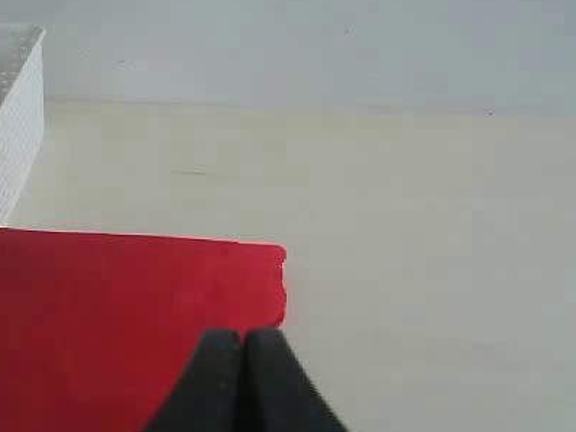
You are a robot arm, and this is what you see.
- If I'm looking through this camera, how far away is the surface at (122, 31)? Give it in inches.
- 25.4 in.
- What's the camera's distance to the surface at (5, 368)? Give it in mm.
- 366 mm.
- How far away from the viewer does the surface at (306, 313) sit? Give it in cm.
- 43.9 cm.
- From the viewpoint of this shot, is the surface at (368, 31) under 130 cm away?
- Yep.
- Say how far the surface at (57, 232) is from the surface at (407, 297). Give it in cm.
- 22.8 cm.
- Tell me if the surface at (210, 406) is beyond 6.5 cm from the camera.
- Yep.
